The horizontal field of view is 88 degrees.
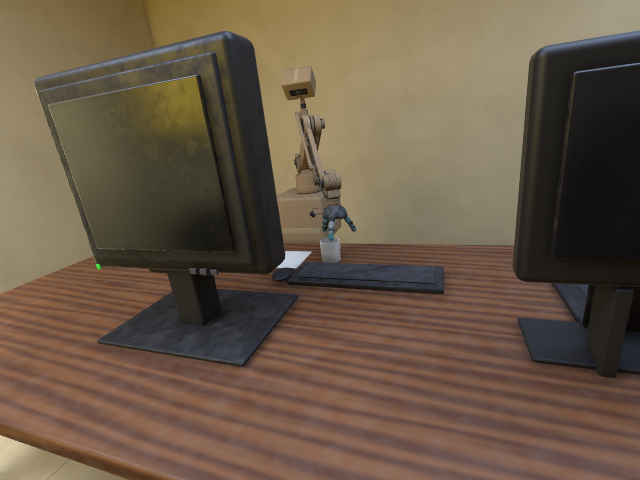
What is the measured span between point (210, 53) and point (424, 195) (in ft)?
8.614

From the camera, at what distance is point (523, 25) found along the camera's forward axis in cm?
241.8

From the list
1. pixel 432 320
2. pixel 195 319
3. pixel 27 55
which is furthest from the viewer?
pixel 27 55

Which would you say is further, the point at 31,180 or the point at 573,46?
the point at 31,180

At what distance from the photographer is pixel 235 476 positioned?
1.933ft

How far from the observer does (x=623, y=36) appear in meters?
0.526

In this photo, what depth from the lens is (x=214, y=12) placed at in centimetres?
311.6

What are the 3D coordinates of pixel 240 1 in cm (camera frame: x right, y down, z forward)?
(-72.2, -216.5, 300.7)

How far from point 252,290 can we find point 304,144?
0.701 metres

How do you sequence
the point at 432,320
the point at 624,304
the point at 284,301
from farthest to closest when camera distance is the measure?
1. the point at 284,301
2. the point at 432,320
3. the point at 624,304

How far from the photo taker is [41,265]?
247.2cm

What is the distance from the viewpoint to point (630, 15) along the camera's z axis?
2.220 metres

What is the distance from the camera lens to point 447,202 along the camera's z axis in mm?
3002

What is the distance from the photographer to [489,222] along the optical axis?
2.942 m

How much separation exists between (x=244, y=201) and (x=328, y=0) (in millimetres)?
2745

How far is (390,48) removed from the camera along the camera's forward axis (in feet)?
9.000

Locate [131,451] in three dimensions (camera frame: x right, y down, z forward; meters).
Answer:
(-0.376, 0.422, 0.662)

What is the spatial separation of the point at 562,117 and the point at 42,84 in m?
1.247

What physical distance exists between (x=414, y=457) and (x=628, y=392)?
1.531ft

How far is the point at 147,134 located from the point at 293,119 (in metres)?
2.566

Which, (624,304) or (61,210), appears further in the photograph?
(61,210)

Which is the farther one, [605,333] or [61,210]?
[61,210]

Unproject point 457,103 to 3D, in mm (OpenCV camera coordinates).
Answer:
(1128, -1120, 2718)
